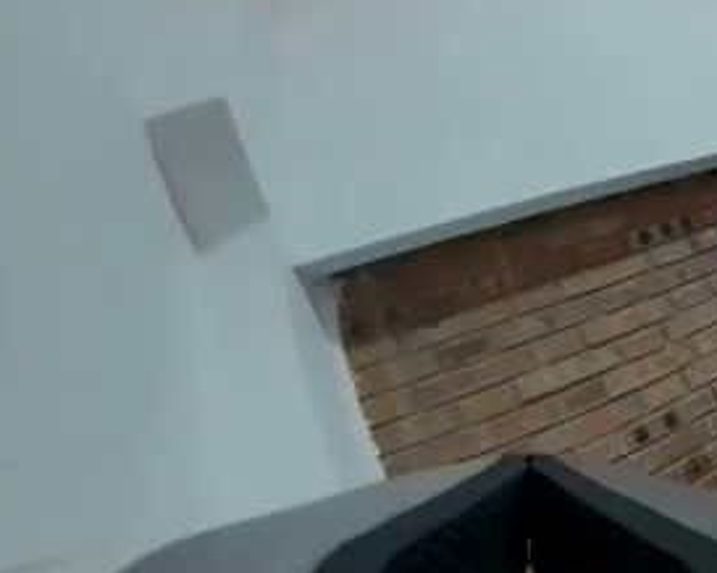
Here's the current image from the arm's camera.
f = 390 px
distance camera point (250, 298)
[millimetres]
697 mm
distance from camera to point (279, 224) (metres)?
0.765 m
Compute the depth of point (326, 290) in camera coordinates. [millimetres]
883 mm
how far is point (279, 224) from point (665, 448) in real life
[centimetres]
89.5 cm
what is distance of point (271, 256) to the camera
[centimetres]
71.4 cm
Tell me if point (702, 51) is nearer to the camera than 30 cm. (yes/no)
no
